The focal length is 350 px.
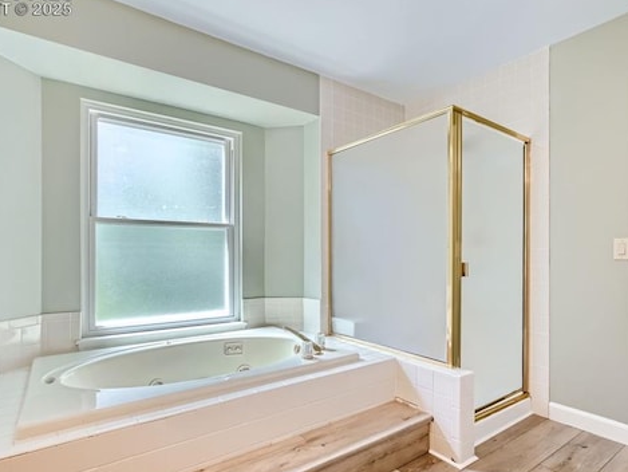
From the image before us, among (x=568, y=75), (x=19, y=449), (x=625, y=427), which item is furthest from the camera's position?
(x=568, y=75)

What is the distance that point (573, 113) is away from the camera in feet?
6.78

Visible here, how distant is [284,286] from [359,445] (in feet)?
4.92

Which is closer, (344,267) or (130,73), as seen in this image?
(130,73)

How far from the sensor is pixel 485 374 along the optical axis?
1953 millimetres

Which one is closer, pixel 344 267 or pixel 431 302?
pixel 431 302

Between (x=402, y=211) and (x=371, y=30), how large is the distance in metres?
1.08

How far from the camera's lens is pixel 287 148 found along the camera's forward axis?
289 cm

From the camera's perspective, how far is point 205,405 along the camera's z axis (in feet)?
4.64

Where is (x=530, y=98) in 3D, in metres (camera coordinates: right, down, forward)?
(1.44, -0.90, 2.30)

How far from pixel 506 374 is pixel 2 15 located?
3.19m

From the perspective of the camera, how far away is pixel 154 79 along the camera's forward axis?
2171 mm

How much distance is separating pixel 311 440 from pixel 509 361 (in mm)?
1356

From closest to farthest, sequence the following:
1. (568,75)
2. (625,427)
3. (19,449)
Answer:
(19,449)
(625,427)
(568,75)

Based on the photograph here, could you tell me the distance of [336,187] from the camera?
2.66m

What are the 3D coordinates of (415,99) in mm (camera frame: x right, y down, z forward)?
(895, -1169, 3085)

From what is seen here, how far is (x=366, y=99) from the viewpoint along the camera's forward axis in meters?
2.98

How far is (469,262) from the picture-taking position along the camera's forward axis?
1902 millimetres

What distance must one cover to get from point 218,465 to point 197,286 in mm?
1440

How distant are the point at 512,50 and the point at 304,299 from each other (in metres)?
2.25

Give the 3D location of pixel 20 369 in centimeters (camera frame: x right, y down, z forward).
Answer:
(-154, 71, 195)

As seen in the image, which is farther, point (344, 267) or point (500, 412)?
point (344, 267)

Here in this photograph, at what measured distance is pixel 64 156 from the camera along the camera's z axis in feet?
7.23
